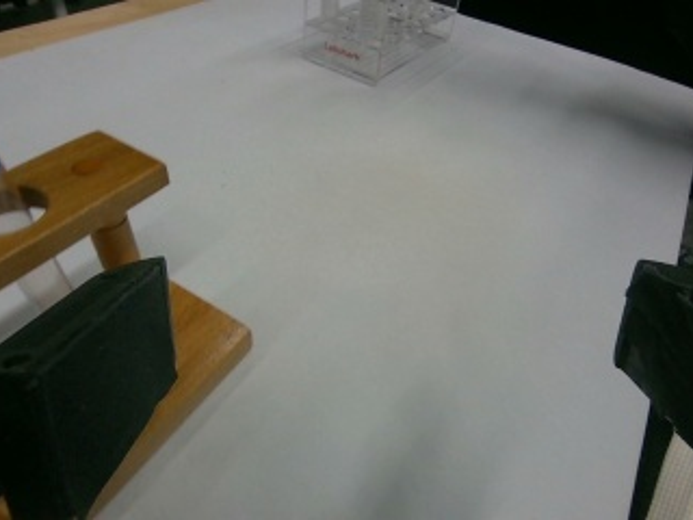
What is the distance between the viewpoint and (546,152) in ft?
1.184

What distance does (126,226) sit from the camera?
0.566ft

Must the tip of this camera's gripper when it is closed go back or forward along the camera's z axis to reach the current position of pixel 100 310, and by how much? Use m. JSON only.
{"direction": "back", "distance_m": 0.044}

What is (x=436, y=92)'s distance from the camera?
1.358 feet

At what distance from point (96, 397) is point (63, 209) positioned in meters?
0.095

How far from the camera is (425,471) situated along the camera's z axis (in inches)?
7.15

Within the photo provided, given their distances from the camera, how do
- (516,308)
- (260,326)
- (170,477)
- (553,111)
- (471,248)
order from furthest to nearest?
(553,111) → (471,248) → (516,308) → (260,326) → (170,477)

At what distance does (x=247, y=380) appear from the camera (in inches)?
7.92

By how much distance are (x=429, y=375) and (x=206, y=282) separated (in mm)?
118

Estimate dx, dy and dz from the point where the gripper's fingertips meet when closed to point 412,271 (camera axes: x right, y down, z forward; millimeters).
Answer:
(25, 0, 144)

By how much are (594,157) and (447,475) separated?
29.1cm

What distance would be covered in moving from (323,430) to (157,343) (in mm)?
123

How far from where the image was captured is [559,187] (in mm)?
330

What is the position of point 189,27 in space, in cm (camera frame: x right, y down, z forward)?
(-15.3, -22.7, 45.6)

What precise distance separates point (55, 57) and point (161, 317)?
15.96 inches

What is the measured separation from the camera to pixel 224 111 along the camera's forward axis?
1.156 ft

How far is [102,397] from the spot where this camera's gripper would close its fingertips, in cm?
6.6

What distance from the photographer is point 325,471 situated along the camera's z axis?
0.585ft

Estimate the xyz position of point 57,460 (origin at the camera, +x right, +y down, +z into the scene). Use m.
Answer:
(-0.037, 0.026, 0.060)

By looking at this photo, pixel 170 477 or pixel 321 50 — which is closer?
pixel 170 477

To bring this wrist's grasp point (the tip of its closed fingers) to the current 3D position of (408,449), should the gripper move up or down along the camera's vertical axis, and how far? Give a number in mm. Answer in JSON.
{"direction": "down", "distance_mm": 69}

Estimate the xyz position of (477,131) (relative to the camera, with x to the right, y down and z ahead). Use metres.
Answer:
(0.104, -0.103, 0.373)

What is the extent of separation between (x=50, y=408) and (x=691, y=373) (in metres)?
0.091

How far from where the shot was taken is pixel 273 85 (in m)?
0.390

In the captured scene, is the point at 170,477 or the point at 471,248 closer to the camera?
the point at 170,477

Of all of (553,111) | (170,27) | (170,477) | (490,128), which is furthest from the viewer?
(170,27)

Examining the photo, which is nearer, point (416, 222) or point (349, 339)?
point (349, 339)
